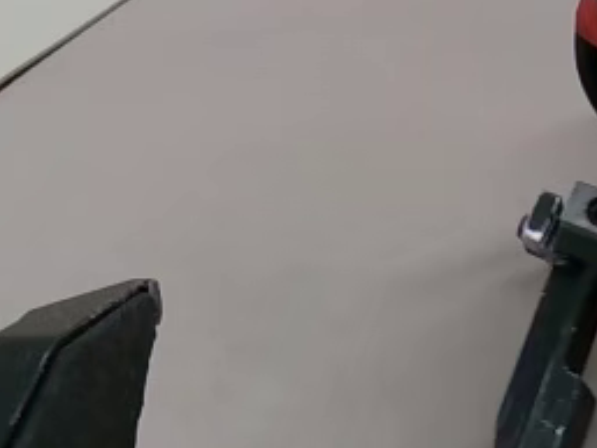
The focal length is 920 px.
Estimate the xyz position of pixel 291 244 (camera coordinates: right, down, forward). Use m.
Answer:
(-0.001, 0.006, 0.240)

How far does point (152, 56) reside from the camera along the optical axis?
301 millimetres

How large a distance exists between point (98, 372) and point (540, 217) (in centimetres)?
11.6

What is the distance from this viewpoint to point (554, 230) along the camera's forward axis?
0.568 ft

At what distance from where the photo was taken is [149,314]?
10.0 cm

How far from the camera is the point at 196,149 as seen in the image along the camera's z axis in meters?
0.268

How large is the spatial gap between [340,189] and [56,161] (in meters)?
0.081

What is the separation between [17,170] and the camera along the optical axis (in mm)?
266

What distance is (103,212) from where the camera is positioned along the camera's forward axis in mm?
253

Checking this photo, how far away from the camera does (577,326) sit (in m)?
0.176

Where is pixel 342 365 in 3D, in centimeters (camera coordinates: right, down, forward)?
(1.0, 3.3, 21.2)

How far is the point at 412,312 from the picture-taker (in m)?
0.222

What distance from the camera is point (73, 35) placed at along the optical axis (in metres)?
0.314

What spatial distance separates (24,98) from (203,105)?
0.055m

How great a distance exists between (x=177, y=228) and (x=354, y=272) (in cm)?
4.9

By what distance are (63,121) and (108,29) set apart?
48 millimetres

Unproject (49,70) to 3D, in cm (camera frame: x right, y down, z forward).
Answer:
(-7.7, -4.8, 29.8)
